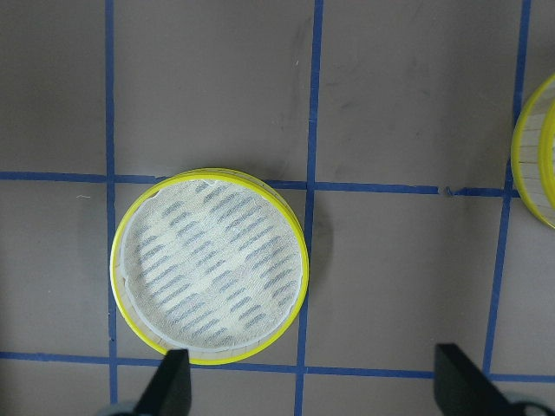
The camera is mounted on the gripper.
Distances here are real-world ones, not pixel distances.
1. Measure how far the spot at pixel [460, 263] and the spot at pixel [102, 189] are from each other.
45.1 cm
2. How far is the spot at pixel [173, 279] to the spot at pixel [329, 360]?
22.4 cm
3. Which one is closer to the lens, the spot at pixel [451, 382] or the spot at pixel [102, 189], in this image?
the spot at pixel [451, 382]
